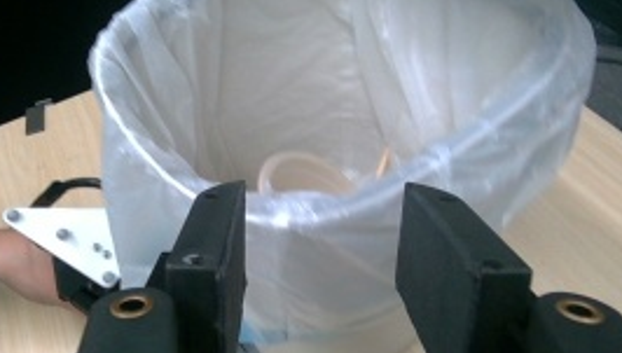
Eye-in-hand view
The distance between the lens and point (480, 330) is 7.4 cm.
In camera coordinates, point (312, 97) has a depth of 39.5 cm.
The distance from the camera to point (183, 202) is 18.4 cm.
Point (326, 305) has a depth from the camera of 20.7 cm.
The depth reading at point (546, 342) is 6.6 cm.
